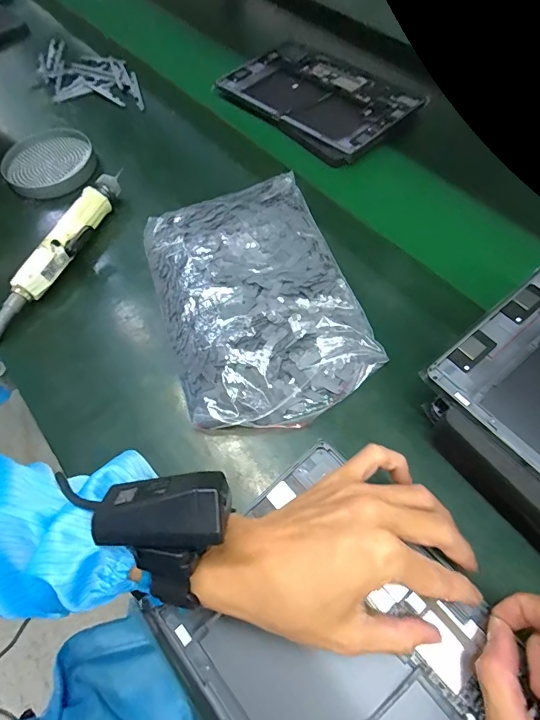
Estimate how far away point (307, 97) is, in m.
0.59
